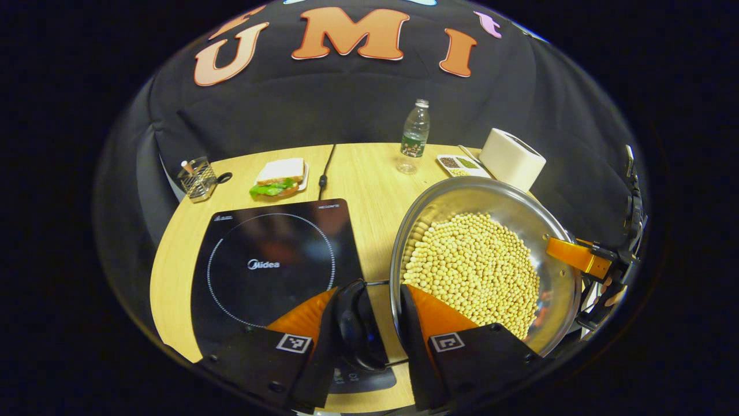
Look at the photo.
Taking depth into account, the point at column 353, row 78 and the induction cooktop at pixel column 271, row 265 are 57.7cm apart.
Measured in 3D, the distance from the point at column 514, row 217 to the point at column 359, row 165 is 37.4cm.
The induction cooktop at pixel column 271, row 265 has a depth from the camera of 21.8cm.
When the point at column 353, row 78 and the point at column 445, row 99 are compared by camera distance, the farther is the point at column 445, row 99.
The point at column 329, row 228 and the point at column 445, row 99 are 62.8cm apart.
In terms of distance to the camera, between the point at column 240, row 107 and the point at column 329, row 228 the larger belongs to the point at column 240, row 107.
